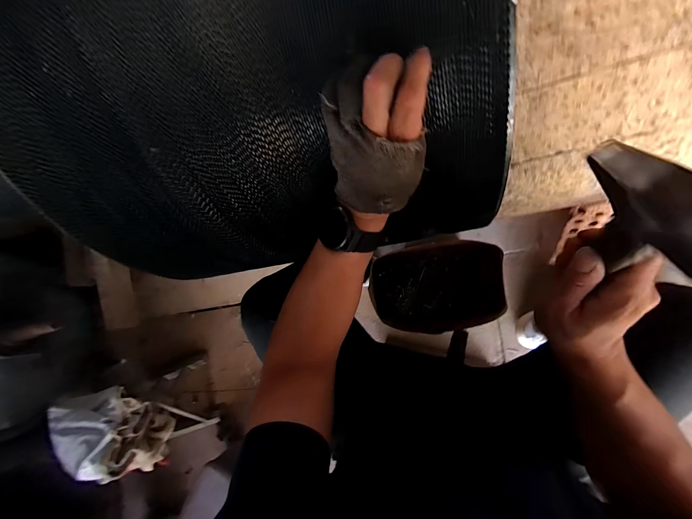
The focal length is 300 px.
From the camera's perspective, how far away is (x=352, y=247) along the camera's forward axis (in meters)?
0.31

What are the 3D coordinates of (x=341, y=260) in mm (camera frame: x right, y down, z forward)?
(-5, 1, 323)

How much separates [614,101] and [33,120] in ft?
1.98

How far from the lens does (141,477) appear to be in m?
1.12

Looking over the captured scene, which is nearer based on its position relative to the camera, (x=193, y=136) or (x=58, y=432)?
(x=193, y=136)

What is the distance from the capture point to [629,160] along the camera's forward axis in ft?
0.51

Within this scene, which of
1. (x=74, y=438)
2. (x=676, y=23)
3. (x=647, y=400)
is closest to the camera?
(x=676, y=23)

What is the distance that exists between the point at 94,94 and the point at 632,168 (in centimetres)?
45.3

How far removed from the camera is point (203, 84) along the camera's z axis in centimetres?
28.9

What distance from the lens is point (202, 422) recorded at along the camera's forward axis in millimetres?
1053

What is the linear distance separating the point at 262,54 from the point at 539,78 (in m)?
0.24

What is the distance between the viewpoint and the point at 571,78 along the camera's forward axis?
0.26m

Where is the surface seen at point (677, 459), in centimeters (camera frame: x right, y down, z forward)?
(30.0, 18.2, 27.1)

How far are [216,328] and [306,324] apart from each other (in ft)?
3.01

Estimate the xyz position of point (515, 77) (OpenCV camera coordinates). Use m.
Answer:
(0.147, -0.158, 0.260)

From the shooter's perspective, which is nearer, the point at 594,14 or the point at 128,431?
the point at 594,14

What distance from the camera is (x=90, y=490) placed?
102.8 cm

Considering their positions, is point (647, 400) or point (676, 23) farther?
point (647, 400)

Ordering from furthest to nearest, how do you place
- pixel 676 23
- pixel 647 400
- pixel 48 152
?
pixel 48 152 > pixel 647 400 > pixel 676 23

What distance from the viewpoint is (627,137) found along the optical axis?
0.30 m

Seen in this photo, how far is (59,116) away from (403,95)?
0.38 m

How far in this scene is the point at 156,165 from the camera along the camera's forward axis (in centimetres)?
34.7

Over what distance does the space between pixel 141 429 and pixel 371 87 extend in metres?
1.00
